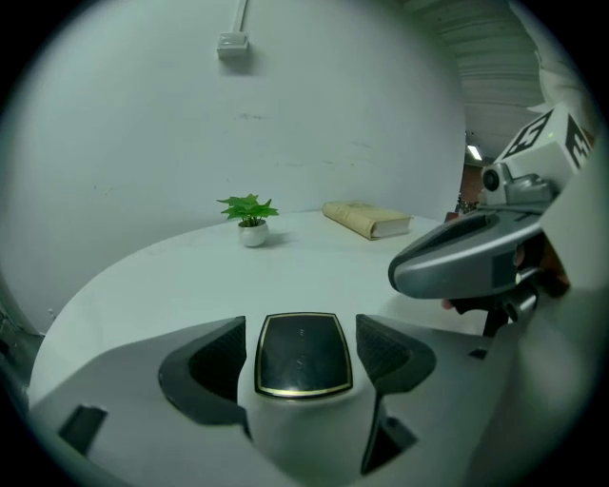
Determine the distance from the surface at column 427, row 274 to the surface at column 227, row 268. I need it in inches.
~9.9 in

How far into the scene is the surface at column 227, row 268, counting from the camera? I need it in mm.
Roughly 220 mm from the viewpoint.

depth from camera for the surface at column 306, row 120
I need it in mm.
388 mm or so.

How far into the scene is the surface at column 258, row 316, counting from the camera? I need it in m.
The surface at column 258, row 316 sits about 0.145 m away.

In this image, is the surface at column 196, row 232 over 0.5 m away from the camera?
no

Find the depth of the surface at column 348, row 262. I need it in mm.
236 mm or so.

